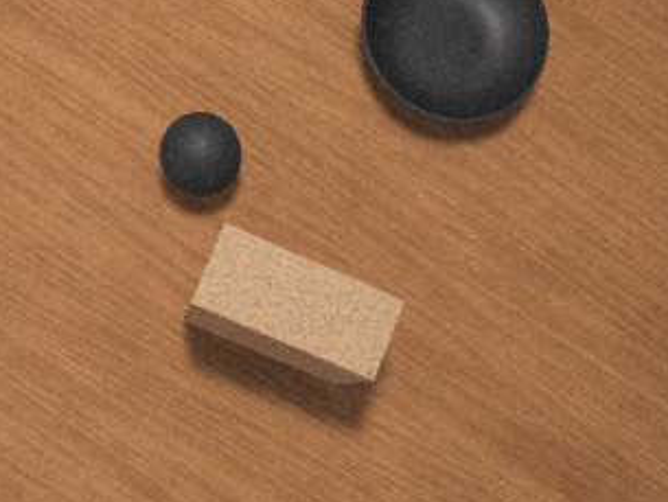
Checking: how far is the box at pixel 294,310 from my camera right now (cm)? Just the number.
42.1
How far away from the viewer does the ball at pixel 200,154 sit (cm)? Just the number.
46.7
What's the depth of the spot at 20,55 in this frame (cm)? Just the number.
50.4
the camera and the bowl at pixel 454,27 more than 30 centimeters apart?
Yes.
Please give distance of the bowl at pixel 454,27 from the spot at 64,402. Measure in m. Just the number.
0.376
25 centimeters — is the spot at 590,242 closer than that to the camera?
No.
